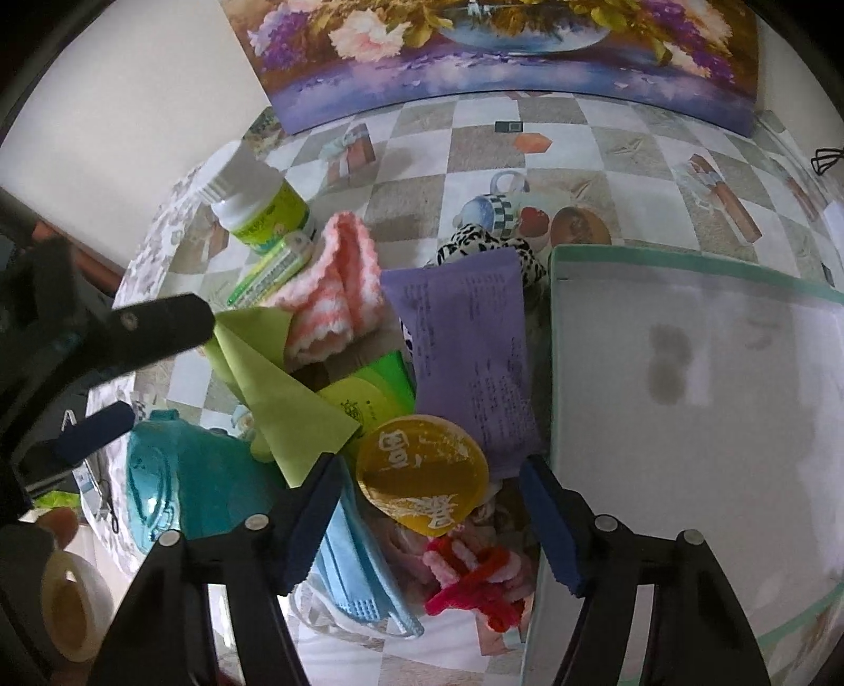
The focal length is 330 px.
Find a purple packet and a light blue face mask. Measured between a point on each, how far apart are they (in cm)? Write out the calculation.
Purple packet: pixel (461, 311), depth ≈ 12.8 cm
Light blue face mask: pixel (353, 570), depth ≈ 11.7 cm
Difference across the image ≈ 11.8 cm
Depth difference = 12.8 - 11.7 = 1.1 cm
Total distance = √(difference across the image² + depth difference²) = √(11.8² + 1.1²) = 11.9 cm
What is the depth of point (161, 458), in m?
0.110
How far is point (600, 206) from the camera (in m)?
0.177
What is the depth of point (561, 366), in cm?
15.6
